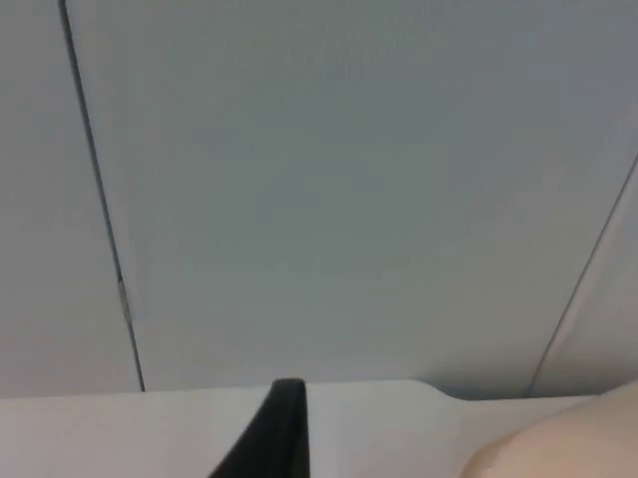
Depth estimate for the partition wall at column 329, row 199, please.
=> 17.9 inches
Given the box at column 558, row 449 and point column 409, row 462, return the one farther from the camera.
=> point column 409, row 462
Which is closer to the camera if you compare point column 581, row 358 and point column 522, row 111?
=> point column 522, row 111
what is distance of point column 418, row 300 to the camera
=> 21.4 inches
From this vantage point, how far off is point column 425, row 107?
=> 16.0 inches
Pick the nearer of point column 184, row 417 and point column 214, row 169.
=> point column 214, row 169
